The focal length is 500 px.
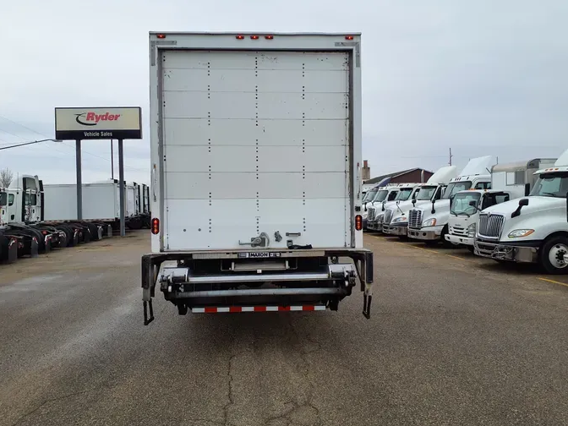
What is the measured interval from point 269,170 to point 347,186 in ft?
3.13

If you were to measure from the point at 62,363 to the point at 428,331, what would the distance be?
4427 millimetres

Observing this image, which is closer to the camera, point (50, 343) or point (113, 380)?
point (113, 380)

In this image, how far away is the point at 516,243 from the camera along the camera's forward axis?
11661mm

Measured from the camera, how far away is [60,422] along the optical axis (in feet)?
12.9

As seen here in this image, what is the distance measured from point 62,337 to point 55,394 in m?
2.13

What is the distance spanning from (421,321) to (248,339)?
2.53 m

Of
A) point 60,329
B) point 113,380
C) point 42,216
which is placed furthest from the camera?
point 42,216

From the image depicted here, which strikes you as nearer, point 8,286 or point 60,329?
point 60,329

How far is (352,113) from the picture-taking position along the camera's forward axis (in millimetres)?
5864

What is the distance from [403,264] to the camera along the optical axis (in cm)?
1374

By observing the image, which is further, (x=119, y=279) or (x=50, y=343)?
(x=119, y=279)

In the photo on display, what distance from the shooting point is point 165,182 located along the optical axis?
5.73 m

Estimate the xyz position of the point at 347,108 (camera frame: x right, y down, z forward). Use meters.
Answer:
(0.76, -1.24, 5.90)

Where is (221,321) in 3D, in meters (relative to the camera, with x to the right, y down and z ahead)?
(-0.92, 1.58, 7.25)

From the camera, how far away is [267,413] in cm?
405

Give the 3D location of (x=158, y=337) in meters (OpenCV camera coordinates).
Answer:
(-1.61, 1.60, 6.38)

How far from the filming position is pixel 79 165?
29.7 meters

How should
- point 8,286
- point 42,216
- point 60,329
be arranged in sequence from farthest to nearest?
point 42,216 > point 8,286 > point 60,329

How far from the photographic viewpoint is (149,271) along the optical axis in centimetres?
556

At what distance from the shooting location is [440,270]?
12.6 m

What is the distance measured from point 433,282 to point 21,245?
13874mm

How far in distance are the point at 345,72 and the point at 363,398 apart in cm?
364
